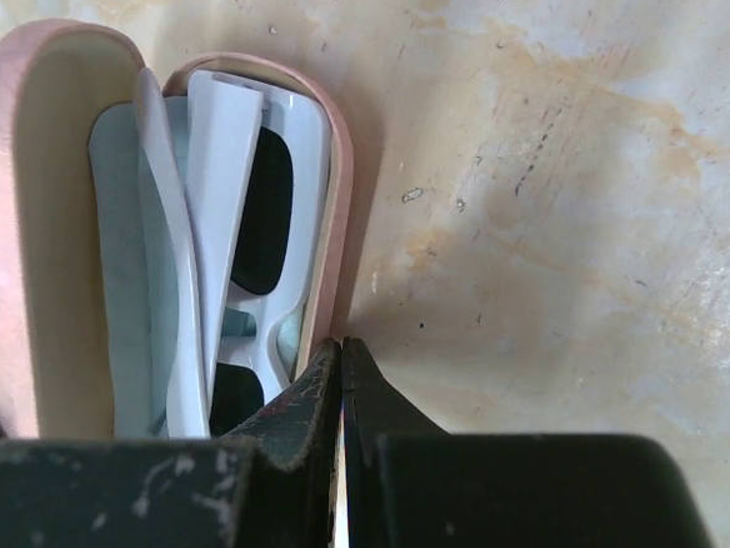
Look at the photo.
| depth difference (the surface at (39, 1) farther than the surface at (686, 242)) (centimetres) | 6.6 |
| the surface at (194, 168) depth from viewpoint (centimetres) | 12.4 |
| the surface at (68, 307) observed depth (centimetres) | 11.7 |
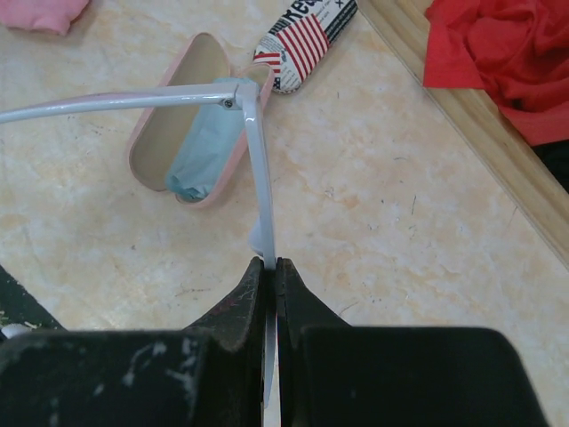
| depth difference (the surface at (558, 316) farther than the surface at (155, 296)) (centimetres) | 9.6 |
| the surface at (86, 93) depth from viewpoint (centimetres) | 33.6 |
| the surface at (453, 157) observed depth (centimetres) | 42.1 |
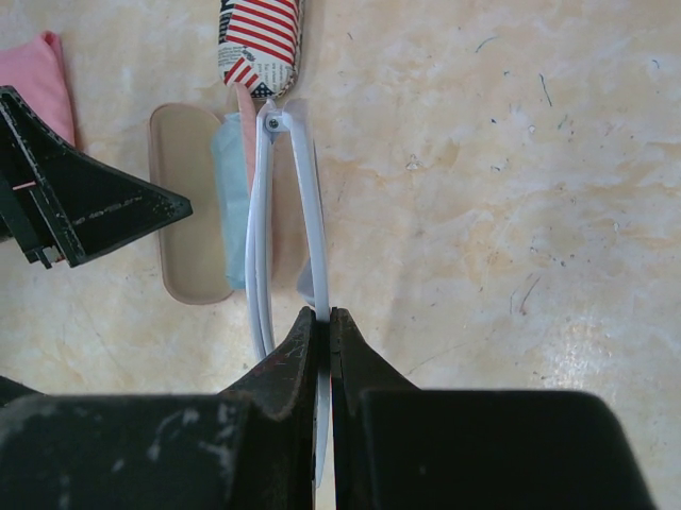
| the surface at (598, 74) depth from viewpoint (centimetres) | 27.5 |
| the surface at (332, 84) observed depth (centimetres) | 32.8 |
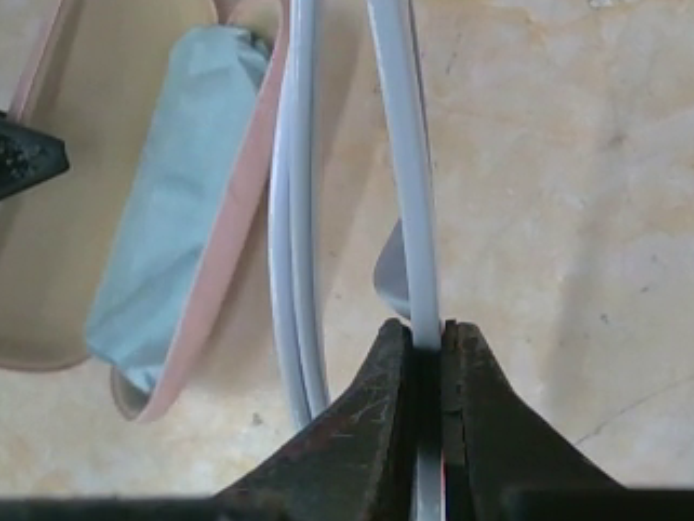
| the surface at (483, 420) depth from viewpoint (centimetres) | 9.7 |
| the surface at (180, 301) observed depth (centimetres) | 31.4 |
